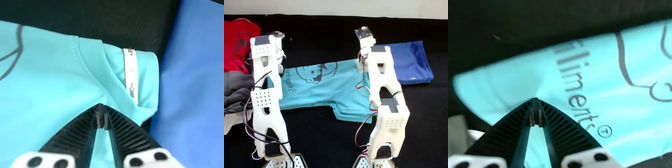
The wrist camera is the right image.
Any idea how far the point at (503, 17) is from the point at (581, 91)? In centimetres, please. Roughly is fine. Leave out the unit.
Answer:
8
Any idea how far the point at (515, 64) is from the point at (572, 146)? In centimetres, please. Roughly is fine. Leave out the unit.
Answer:
8
Any idea how far the point at (634, 78) is from the point at (569, 166)? In centimetres, please. Roughly is fine. Leave out the unit.
Answer:
10
Could you estimate how far the point at (581, 91) is from the camera? In centimetres, please. Roughly is fine. Leave out the unit.
Answer:
14
Need depth of the point at (634, 78) from the camera. In centimetres, please. Roughly is fine. Leave out the unit.
Answer:
14
Need depth of the point at (569, 166) from the camera. In centimetres, please. Roughly is fine. Leave out the unit.
Answer:
7
distance from camera to the point at (572, 146)? In centimetres, please. Roughly is fine. Leave out the unit.
Answer:
9
is the point at (515, 64) closer than 19 cm to the camera
Yes or no?
Answer:
yes
